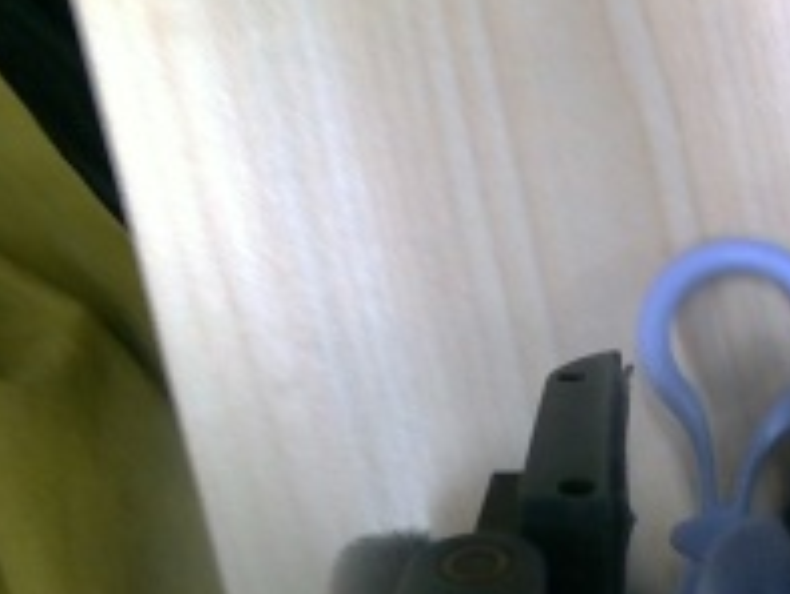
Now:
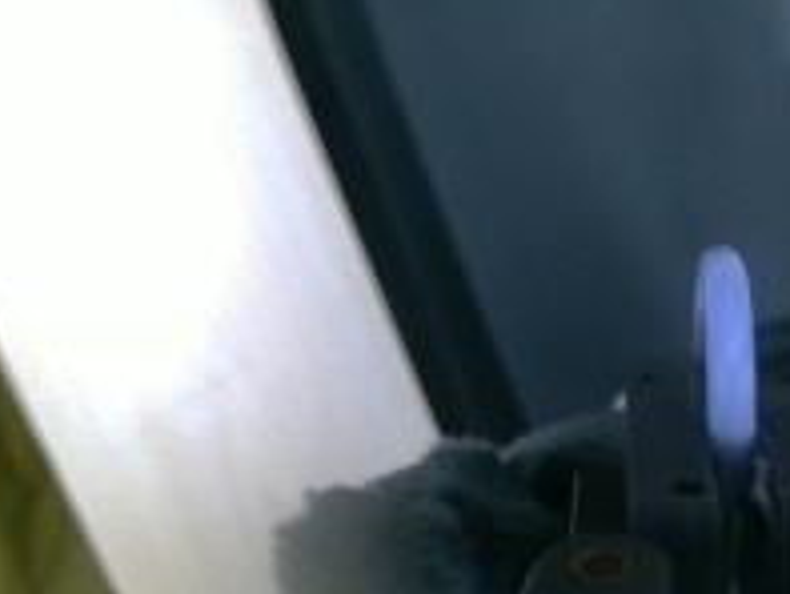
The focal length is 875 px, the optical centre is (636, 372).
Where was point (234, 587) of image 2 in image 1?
out of view
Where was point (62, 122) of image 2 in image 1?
[487, 189]
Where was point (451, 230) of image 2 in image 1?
out of view
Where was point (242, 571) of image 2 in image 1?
out of view
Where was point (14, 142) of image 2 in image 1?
[372, 221]
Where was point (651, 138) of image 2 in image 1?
out of view
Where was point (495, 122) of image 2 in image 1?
out of view
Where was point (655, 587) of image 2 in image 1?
on the gripper
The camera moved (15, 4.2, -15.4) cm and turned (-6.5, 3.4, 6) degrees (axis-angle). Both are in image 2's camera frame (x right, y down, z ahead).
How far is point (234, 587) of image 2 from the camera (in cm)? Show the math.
Same point in image 1: out of view, so can't triangulate
Depth ≈ 31.3 cm
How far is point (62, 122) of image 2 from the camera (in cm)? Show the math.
Same point in image 1: (487, 189)
Lens distortion: small
Without the rotation = (487, 189) rotated by (6.5, -3.4, -6) degrees = (403, 100)
Shift in x = 403 - 62 = 341 px
Pixels from centre = 403 - 636 = -233 px
Depth = (focal length × move right - pixels from centre × move ahead) / shift = (875 × 15 - (-233) × (-15.4)) / 341 = (13125 - 3588.2) / 341 = 9536.8 / 341 = 28.0 cm
